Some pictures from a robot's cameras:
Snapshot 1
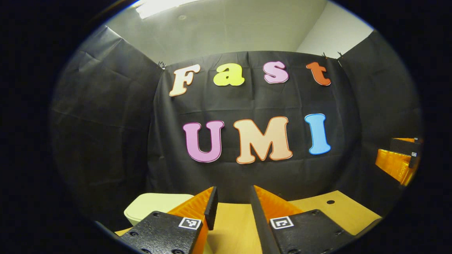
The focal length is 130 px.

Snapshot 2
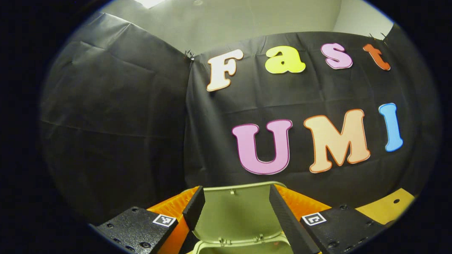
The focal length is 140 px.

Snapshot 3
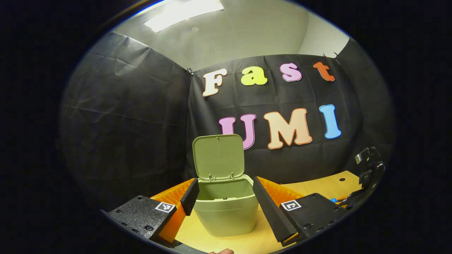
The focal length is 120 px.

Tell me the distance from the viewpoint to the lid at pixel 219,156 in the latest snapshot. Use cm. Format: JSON {"estimate_cm": 41.5}
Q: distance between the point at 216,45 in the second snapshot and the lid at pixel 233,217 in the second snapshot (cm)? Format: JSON {"estimate_cm": 119.2}
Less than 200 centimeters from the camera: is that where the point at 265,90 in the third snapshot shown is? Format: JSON {"estimate": true}
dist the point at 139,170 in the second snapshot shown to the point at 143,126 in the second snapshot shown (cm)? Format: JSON {"estimate_cm": 22.6}
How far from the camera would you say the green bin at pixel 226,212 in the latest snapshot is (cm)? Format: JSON {"estimate_cm": 25.4}
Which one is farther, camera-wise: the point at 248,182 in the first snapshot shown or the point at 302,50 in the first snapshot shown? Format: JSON {"estimate": "point at 302,50 in the first snapshot shown"}
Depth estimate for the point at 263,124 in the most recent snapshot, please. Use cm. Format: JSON {"estimate_cm": 80.4}
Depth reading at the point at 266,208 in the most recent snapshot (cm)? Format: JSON {"estimate_cm": 7.6}
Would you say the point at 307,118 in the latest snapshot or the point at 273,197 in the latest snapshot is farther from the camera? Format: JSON {"estimate": "point at 307,118 in the latest snapshot"}
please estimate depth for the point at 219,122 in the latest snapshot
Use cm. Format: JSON {"estimate_cm": 94.0}
